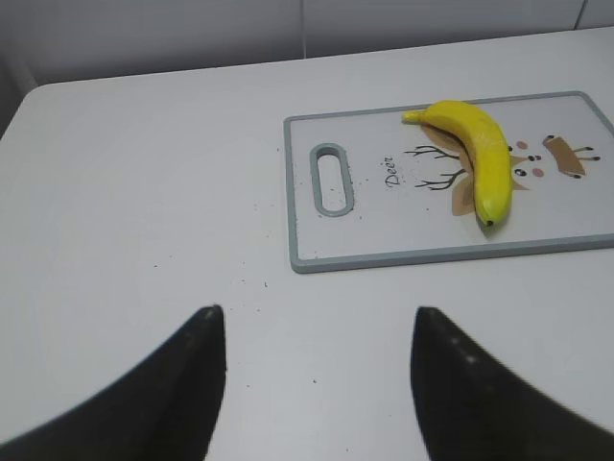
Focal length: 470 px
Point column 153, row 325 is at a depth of 396 millimetres.
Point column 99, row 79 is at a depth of 675 millimetres.
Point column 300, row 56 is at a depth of 712 millimetres.
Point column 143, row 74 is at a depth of 711 millimetres.
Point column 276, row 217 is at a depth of 470 millimetres.
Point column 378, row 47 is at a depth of 711 millimetres.
